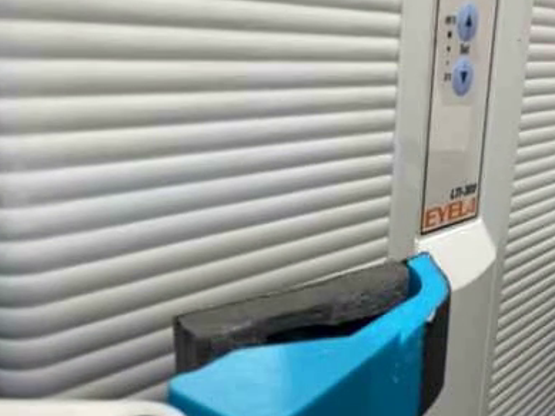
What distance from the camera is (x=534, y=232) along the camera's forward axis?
0.29 metres

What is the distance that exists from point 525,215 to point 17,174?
217mm

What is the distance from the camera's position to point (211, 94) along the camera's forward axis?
0.16 m

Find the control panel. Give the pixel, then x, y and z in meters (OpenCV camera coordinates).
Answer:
(465, 73), at (0.068, -0.049, 0.227)

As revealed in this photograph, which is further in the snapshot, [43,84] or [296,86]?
[296,86]

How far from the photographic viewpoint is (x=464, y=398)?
27.2cm

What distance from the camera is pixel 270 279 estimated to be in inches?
7.27

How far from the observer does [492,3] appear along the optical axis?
229 mm

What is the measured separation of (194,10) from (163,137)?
0.03 metres

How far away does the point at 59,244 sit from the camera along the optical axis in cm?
14.6

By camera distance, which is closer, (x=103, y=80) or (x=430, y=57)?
(x=103, y=80)

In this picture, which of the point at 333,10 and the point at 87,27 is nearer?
the point at 87,27

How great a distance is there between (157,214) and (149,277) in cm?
1.6

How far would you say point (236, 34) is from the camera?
0.16 metres

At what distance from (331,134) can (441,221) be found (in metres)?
0.07

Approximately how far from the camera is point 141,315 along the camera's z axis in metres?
0.16

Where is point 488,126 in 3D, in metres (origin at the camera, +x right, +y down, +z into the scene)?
(0.082, -0.032, 0.244)

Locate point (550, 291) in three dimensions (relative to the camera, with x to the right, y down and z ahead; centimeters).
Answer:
(13.8, 4.2, 31.7)
